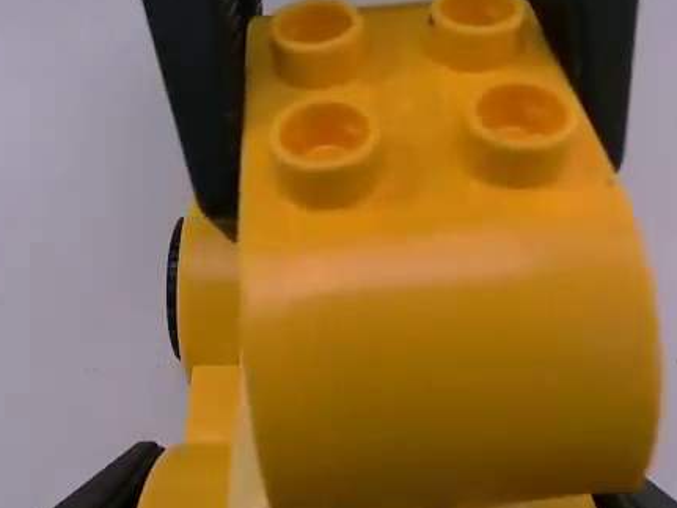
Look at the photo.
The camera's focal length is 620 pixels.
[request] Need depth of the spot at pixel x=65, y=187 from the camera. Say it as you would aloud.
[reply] Fifteen centimetres.
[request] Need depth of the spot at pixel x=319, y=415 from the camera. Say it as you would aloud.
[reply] Five centimetres.
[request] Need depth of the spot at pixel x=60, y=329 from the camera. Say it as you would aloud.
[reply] Twelve centimetres.
